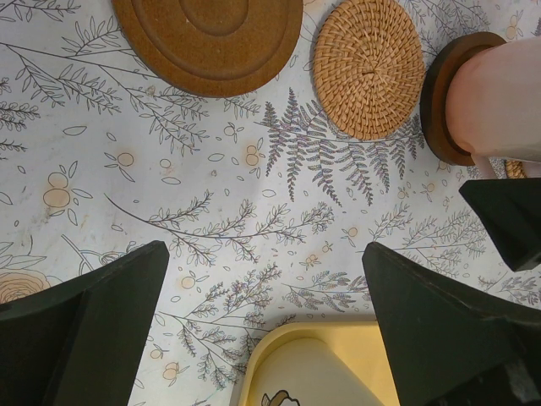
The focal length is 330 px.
(1) The distance from the gripper fingertips to the yellow tray at (356, 342) is what? Roughly is fine. Answer in a sentence.
Solution: The straight-line distance between the gripper tips and the yellow tray at (356, 342) is 0.19 m.
(2) How far does the TCP still need to travel forward to reach the level of the woven coaster at (368, 67)? Roughly is fine. Answer in a sentence.
Solution: The forward distance from the fingertips along the approach axis to the woven coaster at (368, 67) is 0.15 m.
(3) The woven coaster at (368, 67) is to the right of the end effector, true? Write 1 for yes and 0 for no.
Solution: 1
